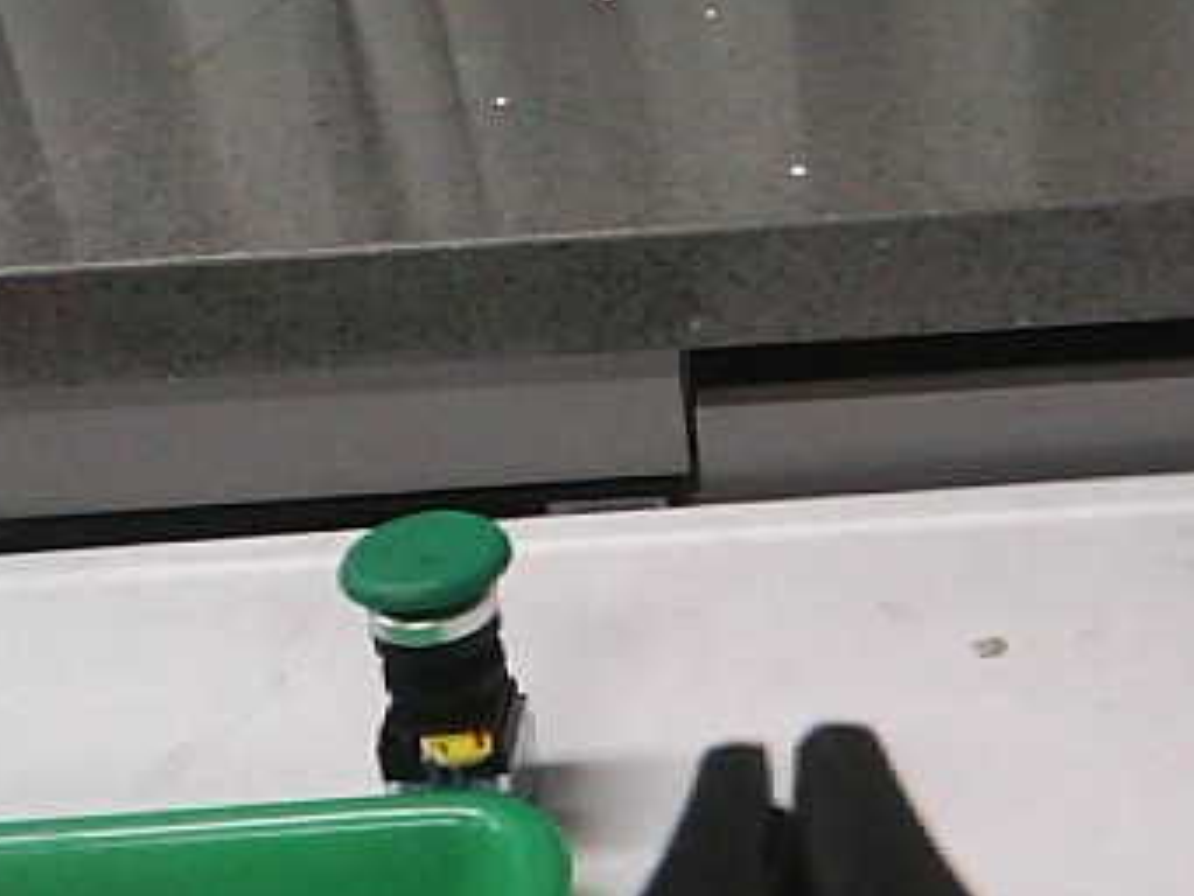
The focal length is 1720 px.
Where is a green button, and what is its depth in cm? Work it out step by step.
Location: (421, 565)
Endpoints: (341, 565), (505, 565)
Apparent span = 505 - 341 = 164 px
Physical span: about 3.7 cm
Distance = focal length * physical span / apparent span = 1720 * 3.7 / 164 = 38.8 cm
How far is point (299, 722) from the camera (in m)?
0.47
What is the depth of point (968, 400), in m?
0.56
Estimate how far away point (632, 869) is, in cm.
40.6
